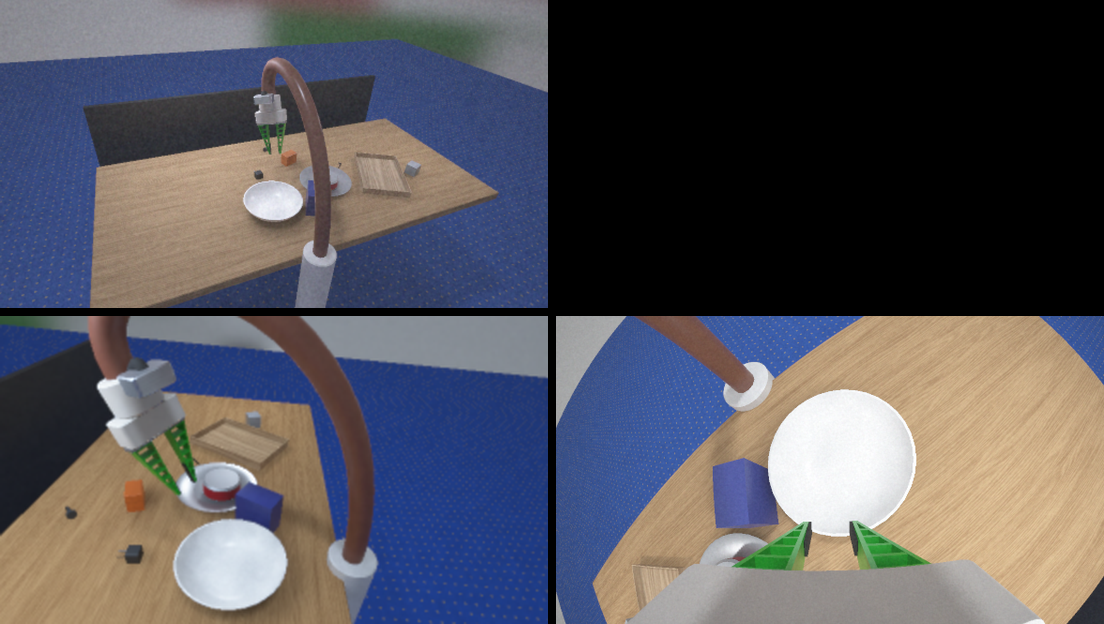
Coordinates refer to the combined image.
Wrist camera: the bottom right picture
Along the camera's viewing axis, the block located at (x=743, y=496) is 27 cm out.
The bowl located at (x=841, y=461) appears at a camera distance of 33 cm.
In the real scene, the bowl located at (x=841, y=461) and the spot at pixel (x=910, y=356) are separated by 20 cm, point to point.
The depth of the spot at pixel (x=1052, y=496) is 25 cm.
